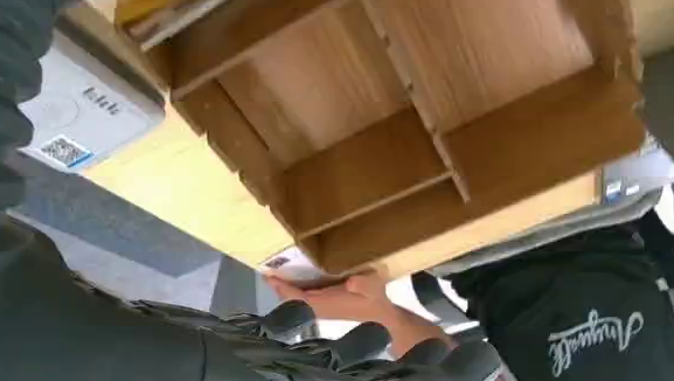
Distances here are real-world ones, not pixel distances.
- How far does point (74,248) sit from point (254,76)? No need to be exact. Spell it out.
- One thousand eight hundred sixty-five millimetres.
- Out of point (562,20) and point (74,248), which one is the farther away?
- Point (74,248).
- When you look at this photo, can you tell me which of the two, point (172,43) or point (466,318), is positioned farther away from the camera that took it?
- Point (466,318).
